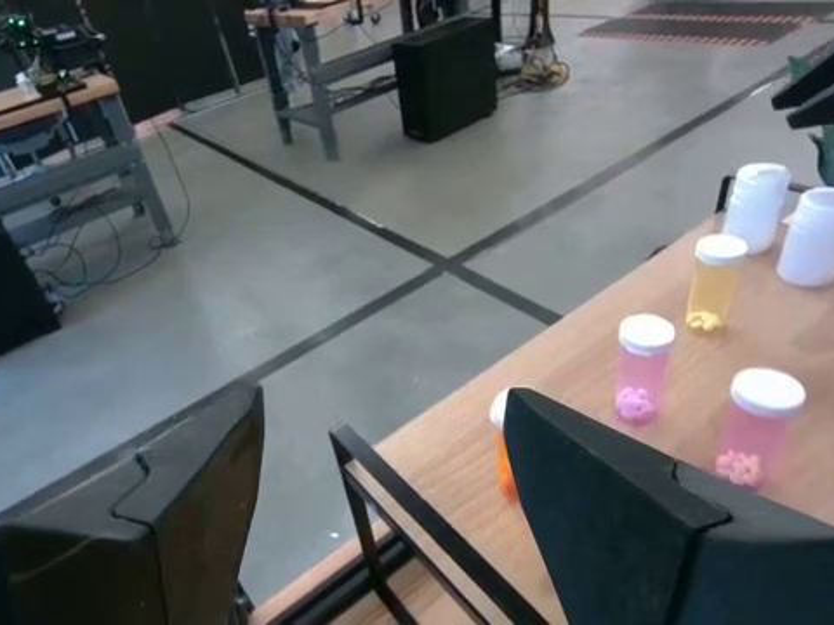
### To land on the white cap located at column 767, row 391, should the yellow bottle located at column 720, row 249 move up or down on screen?
down

### Must the pink medicine bottle located at column 647, row 332 go left or right to be in the horizontal centre of the picture?
left

### Would the white cap located at column 767, row 391 have to shift to the right or to the left to be centred horizontally in the shot?
left

### Is rightward gripper motion going to take it away from the yellow bottle located at column 720, row 249? (Y/N)
N

### After the gripper moves 60 cm in its pointing direction, are the fingertips beyond the point level with the yellow bottle located at column 720, row 249? (Y/N)
Y

